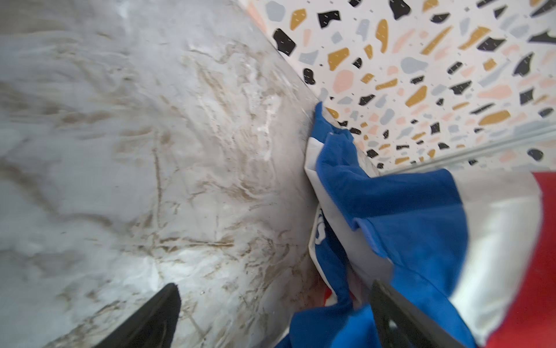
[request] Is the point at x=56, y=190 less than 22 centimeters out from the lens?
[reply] Yes.
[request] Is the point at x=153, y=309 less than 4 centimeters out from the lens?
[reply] No.
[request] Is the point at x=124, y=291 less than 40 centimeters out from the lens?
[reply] Yes.
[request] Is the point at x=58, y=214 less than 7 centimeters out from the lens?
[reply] No.
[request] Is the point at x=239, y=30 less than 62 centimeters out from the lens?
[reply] Yes.
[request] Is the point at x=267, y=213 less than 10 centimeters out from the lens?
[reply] No.
